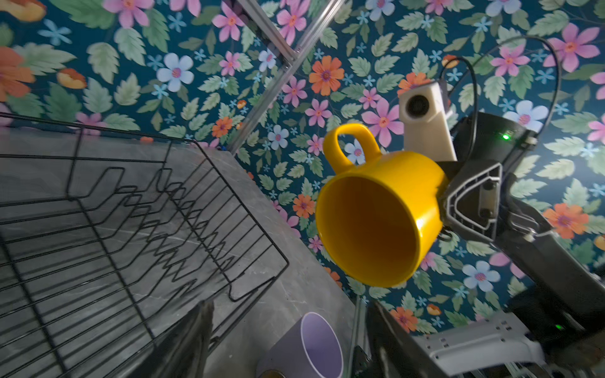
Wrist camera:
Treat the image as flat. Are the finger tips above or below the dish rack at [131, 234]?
below
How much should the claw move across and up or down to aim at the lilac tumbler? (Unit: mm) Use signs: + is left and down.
-23, 223
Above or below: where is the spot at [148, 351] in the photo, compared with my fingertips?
below
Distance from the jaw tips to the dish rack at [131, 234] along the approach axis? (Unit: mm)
231
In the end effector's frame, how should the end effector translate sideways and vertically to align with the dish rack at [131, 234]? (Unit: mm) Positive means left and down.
265, 133
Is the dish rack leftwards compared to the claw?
yep
